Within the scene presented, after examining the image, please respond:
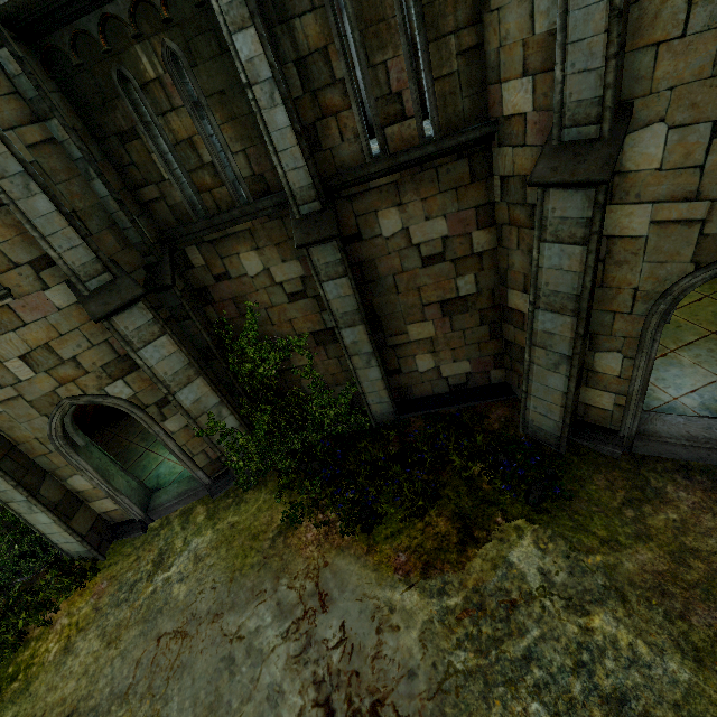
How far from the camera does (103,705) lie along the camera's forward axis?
651 centimetres

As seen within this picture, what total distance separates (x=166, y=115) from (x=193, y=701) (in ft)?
33.1

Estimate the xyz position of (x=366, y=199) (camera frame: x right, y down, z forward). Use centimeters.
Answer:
(16, -304, 688)

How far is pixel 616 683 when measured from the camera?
490 centimetres

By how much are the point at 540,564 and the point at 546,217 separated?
5.68 m

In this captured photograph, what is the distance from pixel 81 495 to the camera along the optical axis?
8.82 m

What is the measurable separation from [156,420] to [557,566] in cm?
863

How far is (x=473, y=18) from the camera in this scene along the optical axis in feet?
17.3

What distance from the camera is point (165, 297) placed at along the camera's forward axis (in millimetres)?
7727

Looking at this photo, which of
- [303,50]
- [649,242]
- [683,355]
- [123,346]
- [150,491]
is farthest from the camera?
[150,491]

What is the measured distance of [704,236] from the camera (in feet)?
15.6

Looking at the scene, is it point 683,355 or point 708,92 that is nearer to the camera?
point 708,92

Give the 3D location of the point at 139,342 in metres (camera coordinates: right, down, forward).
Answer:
(-4.40, -0.33, 7.20)

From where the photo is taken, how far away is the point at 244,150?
21.3ft

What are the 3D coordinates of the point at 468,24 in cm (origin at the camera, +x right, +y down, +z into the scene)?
(164, -496, 532)

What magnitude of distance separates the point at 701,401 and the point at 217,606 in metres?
10.8

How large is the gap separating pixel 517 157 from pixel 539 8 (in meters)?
1.79

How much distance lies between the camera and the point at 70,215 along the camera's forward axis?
20.3ft

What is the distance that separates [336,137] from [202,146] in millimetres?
2446

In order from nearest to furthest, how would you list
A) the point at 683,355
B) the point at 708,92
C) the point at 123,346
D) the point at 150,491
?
the point at 708,92, the point at 123,346, the point at 683,355, the point at 150,491

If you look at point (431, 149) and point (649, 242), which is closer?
point (649, 242)

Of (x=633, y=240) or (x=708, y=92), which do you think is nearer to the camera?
(x=708, y=92)

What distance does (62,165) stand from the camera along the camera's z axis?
6223 millimetres
